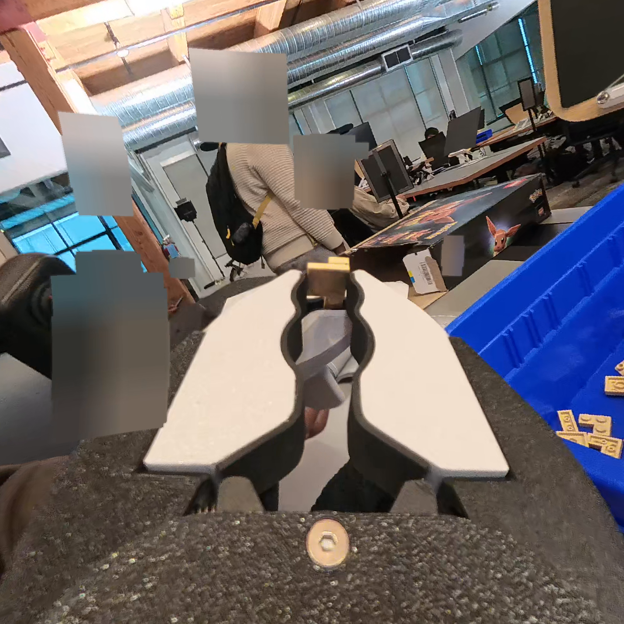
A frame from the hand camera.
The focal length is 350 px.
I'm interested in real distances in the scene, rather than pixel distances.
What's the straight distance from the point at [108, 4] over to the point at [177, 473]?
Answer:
145.6 inches
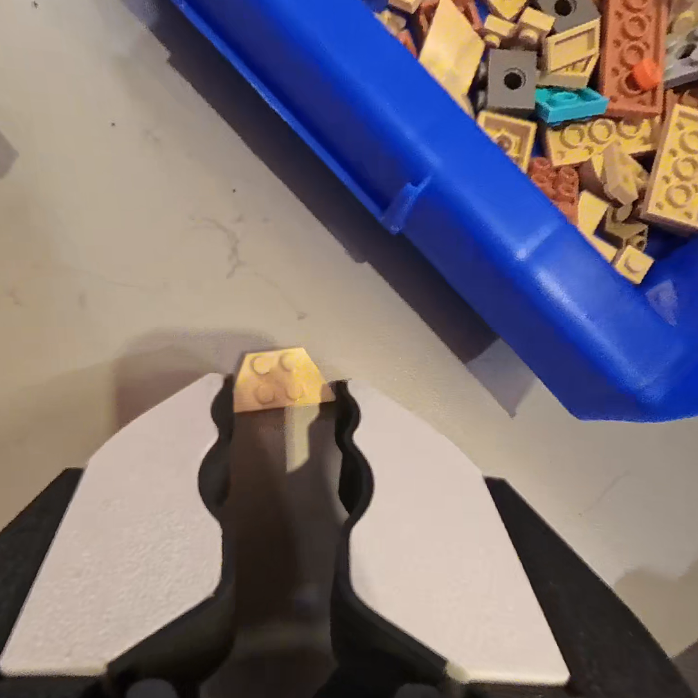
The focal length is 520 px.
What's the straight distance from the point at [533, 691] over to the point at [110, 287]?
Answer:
5.4 inches
